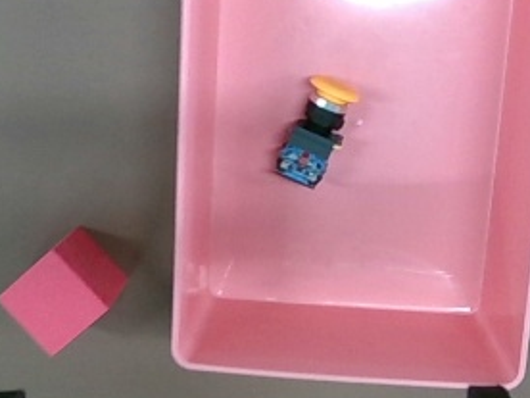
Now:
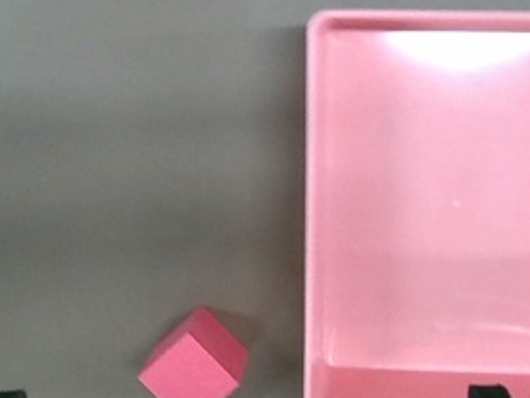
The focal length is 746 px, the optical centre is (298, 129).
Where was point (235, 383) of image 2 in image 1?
[105, 308]
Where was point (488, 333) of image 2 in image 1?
[388, 267]
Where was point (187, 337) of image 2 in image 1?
[55, 259]
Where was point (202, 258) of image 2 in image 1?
[79, 174]
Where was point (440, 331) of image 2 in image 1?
[337, 263]
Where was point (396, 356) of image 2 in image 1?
[288, 289]
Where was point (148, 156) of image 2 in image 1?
[21, 57]
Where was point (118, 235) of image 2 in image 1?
out of view
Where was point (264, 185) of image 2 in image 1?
[148, 94]
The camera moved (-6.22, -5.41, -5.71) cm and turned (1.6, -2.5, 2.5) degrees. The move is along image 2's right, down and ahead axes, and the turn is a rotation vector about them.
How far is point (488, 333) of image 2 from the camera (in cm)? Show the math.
In image 1: (388, 267)
Lens distortion: small
Without the rotation = (388, 267) rotated by (-1.6, 2.5, -2.5) degrees = (428, 285)
Shift in x = 428 − 488 = -60 px
Pixels from centre = 428 − 298 = 130 px
Depth = (focal length × move right − pixels from centre × move ahead) / shift = (746 × (-6.22) − 130 × (-5.71)) / (-60) = (-4640.12 − (-742.3)) / (-60) = -3897.82 / (-60) = 65.0 cm
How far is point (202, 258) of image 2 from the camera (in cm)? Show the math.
In image 1: (79, 174)
Lens distortion: small
Without the rotation = (79, 174) rotated by (-1.6, 2.5, -2.5) degrees = (116, 203)
Shift in x = 116 − 202 = -86 px
Pixels from centre = 116 − 298 = -182 px
Depth = (focal length × move right − pixels from centre × move ahead) / shift = (746 × (-6.22) − (-182) × (-5.71)) / (-86) = (-4640.12 − 1039.22) / (-86) = -5679.34 / (-86) = 66.0 cm
